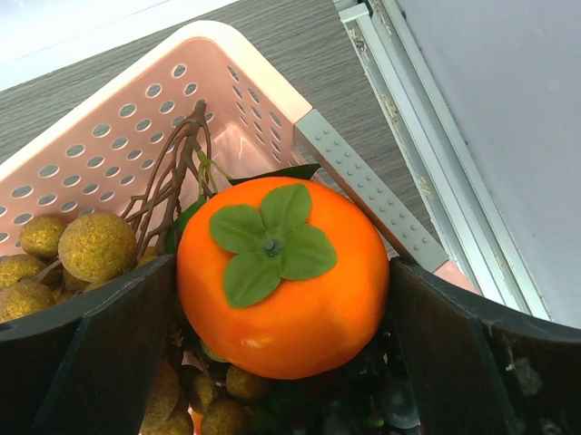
Q: Give me the depth of the spot at pixel column 296, row 259.
A: The camera is 11.2 centimeters from the spot at pixel column 296, row 259.
Q: Which one is farther, camera-wise: the spot at pixel column 553, row 205 or the spot at pixel column 487, row 282?
A: The spot at pixel column 487, row 282 is further.
Q: Give the range difference of the spot at pixel column 329, row 67 relative to the spot at pixel column 240, row 412.
A: It's 9.2 centimeters deeper.
Q: what is distance of the spot at pixel column 241, row 140 to the camera
A: It's about 22.7 centimeters away.
Q: Find the depth of the spot at pixel column 388, row 169.
A: Looks like 22.4 centimeters.
Q: For the log: distance between the spot at pixel column 296, row 259 and the spot at pixel column 329, row 67?
A: I get 17.0 centimeters.
